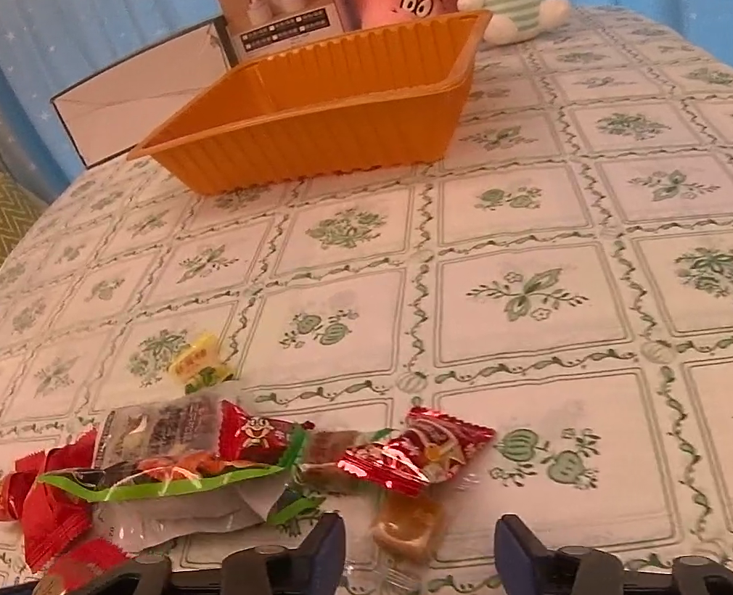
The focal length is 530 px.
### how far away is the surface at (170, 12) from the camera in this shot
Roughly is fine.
Close to 37 in.

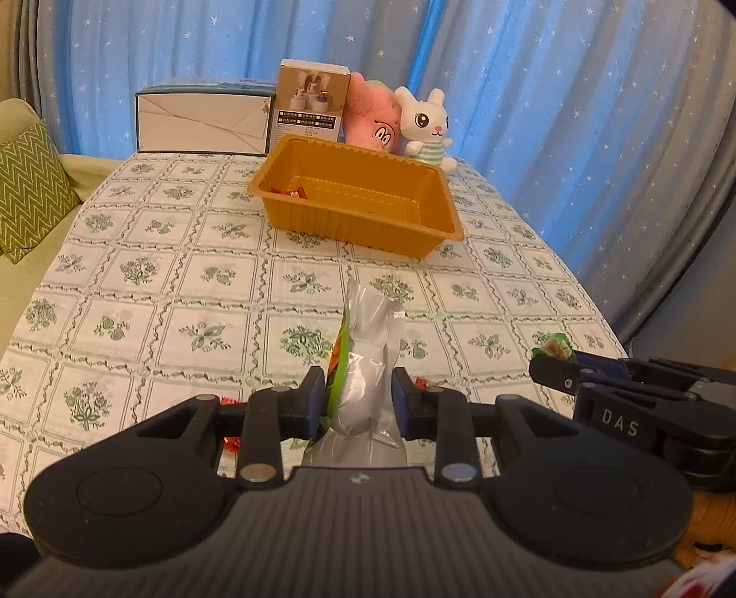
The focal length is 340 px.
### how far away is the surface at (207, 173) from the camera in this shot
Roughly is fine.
Close to 21 in.

